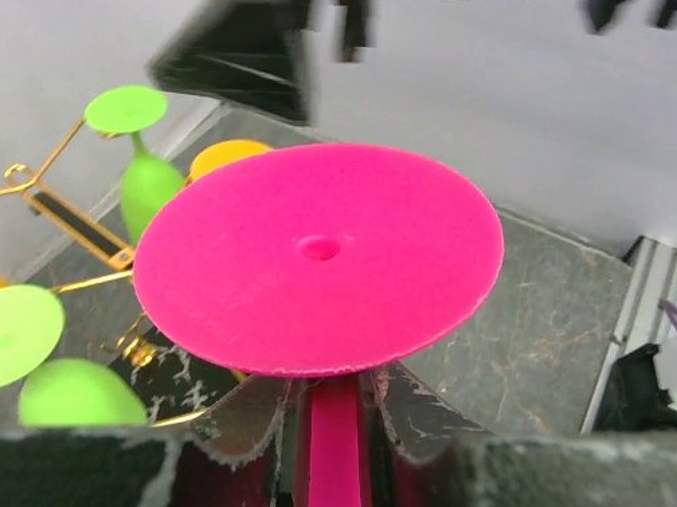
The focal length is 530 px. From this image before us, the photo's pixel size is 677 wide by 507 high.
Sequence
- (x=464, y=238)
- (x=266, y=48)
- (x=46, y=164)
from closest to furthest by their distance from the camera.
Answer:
(x=464, y=238) → (x=266, y=48) → (x=46, y=164)

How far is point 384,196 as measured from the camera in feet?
0.38

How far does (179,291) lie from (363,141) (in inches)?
33.18

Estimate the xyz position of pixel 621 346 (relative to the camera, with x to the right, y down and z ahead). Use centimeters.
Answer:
(35.5, 11.7, 64.8)

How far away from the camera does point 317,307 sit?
96mm

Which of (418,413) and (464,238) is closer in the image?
(418,413)

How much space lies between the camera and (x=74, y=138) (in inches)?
27.76

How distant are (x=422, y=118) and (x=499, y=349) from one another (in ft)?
1.23

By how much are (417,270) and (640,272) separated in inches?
29.06

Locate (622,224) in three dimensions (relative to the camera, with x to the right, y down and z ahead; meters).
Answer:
(0.415, -0.042, 0.759)

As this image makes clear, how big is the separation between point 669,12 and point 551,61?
49.1 centimetres

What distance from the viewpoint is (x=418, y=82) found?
2.542 ft

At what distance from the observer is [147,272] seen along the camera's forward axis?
104mm

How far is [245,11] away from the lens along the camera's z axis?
198 mm

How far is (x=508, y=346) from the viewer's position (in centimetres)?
64.8

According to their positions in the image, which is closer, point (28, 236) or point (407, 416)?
point (407, 416)

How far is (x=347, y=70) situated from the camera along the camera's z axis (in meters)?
0.83
